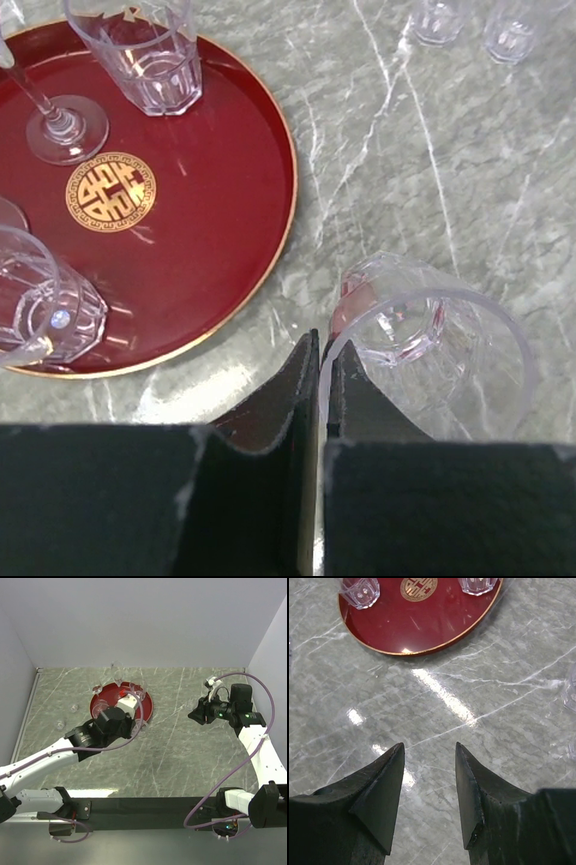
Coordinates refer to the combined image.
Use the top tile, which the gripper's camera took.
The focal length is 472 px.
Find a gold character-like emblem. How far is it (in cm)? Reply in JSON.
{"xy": [112, 192], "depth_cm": 37.8}
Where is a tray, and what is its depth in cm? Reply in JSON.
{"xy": [282, 131], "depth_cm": 38.5}
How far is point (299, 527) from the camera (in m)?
0.070
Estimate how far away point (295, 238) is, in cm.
38.6
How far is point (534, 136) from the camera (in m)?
0.429
